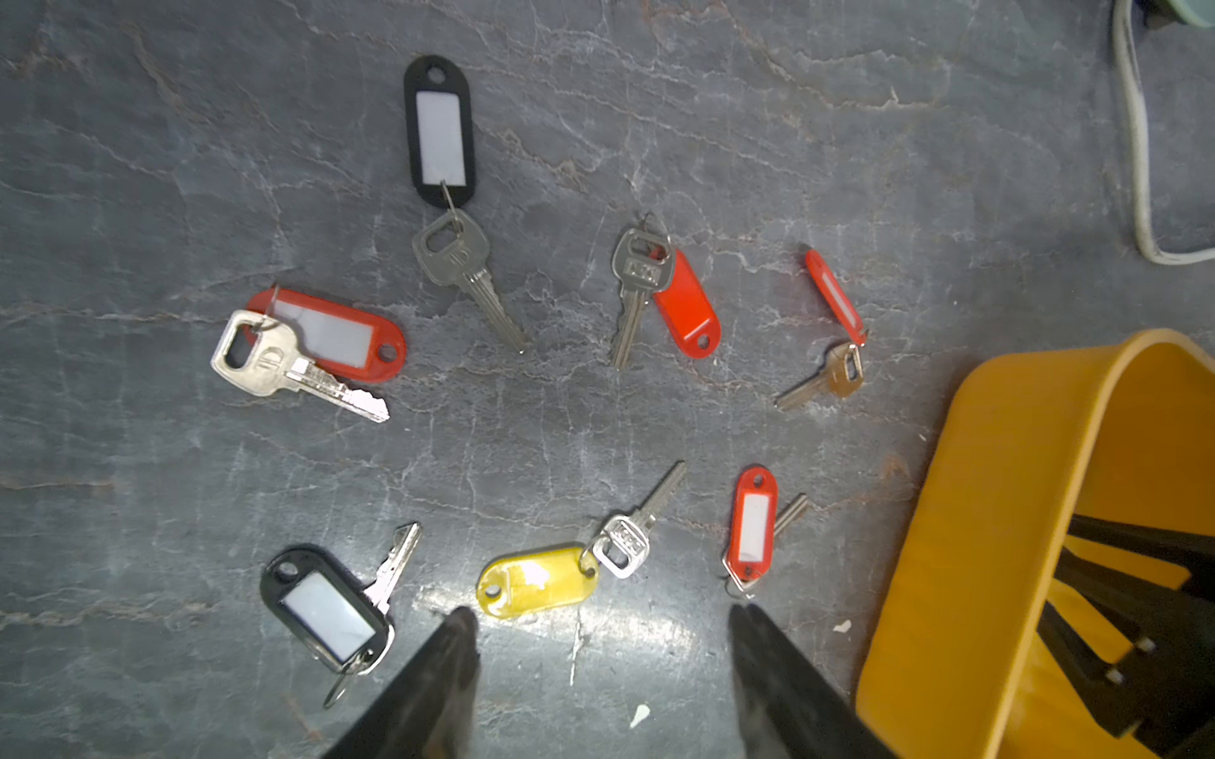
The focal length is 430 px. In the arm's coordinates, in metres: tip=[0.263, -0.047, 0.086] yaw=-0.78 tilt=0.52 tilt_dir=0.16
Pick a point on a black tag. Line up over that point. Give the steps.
Black tag: pixel (432, 67)
Going straight down, the gripper lands at: (540, 504)
Offset right in the picture ~ -0.037 m
Offset up in the picture ~ 0.152 m
Picture right, in the arm's axes = (cos(yaw), sin(yaw)) = (cos(-0.78), sin(-0.78)) = (0.711, -0.703)
Picture up, in the arm's axes = (-sin(yaw), cos(yaw)) = (0.703, 0.711)
Move = offset right * picture right + offset up * picture up = -0.037 * (0.711, -0.703) + 0.152 * (0.703, 0.711) = (0.081, 0.134) m
New position = tip + move = (0.263, -0.047) + (0.081, 0.134) = (0.344, 0.087) m
Distance to move = sqrt(0.081**2 + 0.134**2) = 0.157 m
Lined up to begin with (within 0.02 m)? 0.157 >= 0.02, so no
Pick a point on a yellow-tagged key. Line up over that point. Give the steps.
Yellow-tagged key: pixel (542, 580)
Going straight down, the gripper lands at: (540, 504)
Offset right in the picture ~ 0.001 m
Offset up in the picture ~ -0.029 m
Picture right, in the arm's axes = (cos(yaw), sin(yaw)) = (cos(-0.78), sin(-0.78)) = (0.711, -0.703)
Picture up, in the arm's axes = (-sin(yaw), cos(yaw)) = (0.703, 0.711)
Move = offset right * picture right + offset up * picture up = 0.001 * (0.711, -0.703) + (-0.029) * (0.703, 0.711) = (-0.020, -0.021) m
New position = tip + move = (0.263, -0.047) + (-0.020, -0.021) = (0.243, -0.068) m
Distance to move = sqrt((-0.020)**2 + (-0.021)**2) = 0.029 m
Lined up to begin with (within 0.02 m)? 0.029 >= 0.02, so no
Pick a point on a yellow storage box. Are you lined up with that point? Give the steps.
Yellow storage box: pixel (1073, 431)
Going straight down, the gripper lands at: (540, 504)
Offset right in the picture ~ 0.204 m
Offset up in the picture ~ 0.027 m
Picture right, in the arm's axes = (cos(yaw), sin(yaw)) = (cos(-0.78), sin(-0.78)) = (0.711, -0.703)
Picture up, in the arm's axes = (-sin(yaw), cos(yaw)) = (0.703, 0.711)
Move = offset right * picture right + offset up * picture up = 0.204 * (0.711, -0.703) + 0.027 * (0.703, 0.711) = (0.164, -0.124) m
New position = tip + move = (0.263, -0.047) + (0.164, -0.124) = (0.427, -0.171) m
Distance to move = sqrt(0.164**2 + (-0.124)**2) = 0.206 m
Lined up (within 0.02 m)? 0.206 >= 0.02, so no
